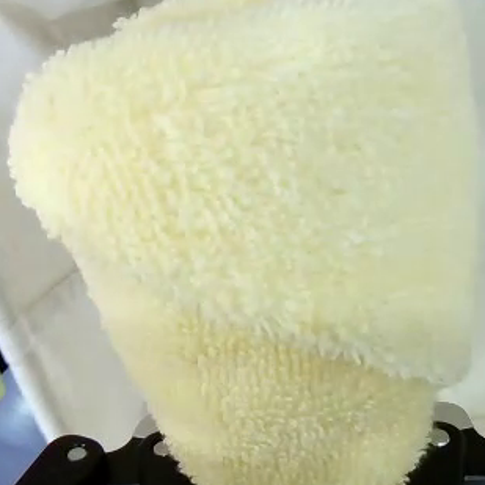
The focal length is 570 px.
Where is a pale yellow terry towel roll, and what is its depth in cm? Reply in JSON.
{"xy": [269, 192], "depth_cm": 7.1}
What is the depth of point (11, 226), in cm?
20.6
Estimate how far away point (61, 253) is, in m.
0.23
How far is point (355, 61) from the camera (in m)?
0.07
